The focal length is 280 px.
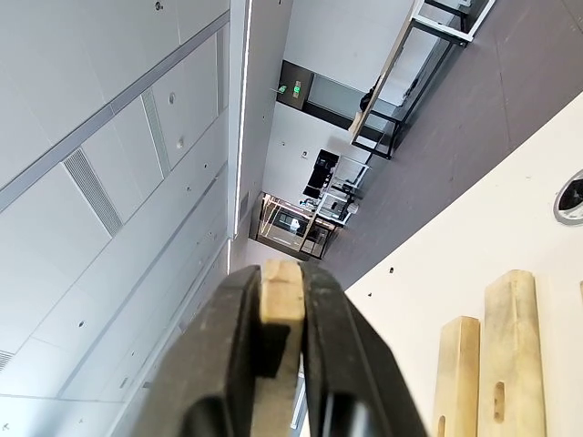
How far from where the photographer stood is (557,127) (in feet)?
0.96

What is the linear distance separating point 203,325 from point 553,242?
31.9 centimetres

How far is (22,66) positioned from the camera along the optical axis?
1293mm

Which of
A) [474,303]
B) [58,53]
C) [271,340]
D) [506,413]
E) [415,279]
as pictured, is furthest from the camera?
[58,53]

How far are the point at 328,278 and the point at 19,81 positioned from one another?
196.2 cm

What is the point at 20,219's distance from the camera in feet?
5.16

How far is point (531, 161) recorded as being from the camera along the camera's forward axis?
0.31m

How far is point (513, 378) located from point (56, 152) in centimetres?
217.3

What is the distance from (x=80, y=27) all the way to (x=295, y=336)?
7.061 feet

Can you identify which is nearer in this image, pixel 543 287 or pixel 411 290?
pixel 543 287

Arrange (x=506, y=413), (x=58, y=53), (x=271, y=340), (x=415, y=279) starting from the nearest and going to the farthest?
(x=271, y=340)
(x=506, y=413)
(x=415, y=279)
(x=58, y=53)

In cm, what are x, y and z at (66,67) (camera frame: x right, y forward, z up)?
(-121.4, 148.6, 92.4)

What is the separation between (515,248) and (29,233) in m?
2.26

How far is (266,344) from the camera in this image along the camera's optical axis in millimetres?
74

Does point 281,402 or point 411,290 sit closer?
point 281,402

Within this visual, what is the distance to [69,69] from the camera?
150.9 centimetres

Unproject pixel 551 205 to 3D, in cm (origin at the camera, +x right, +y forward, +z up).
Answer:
(25.4, 26.5, 3.1)

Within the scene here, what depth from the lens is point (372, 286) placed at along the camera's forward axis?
0.69 m

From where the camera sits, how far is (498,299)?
272 mm

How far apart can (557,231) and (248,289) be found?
0.31 metres

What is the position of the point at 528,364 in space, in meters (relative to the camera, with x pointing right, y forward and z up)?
(0.194, 0.221, -0.103)

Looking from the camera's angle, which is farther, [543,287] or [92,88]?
[92,88]

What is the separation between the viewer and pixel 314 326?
65mm
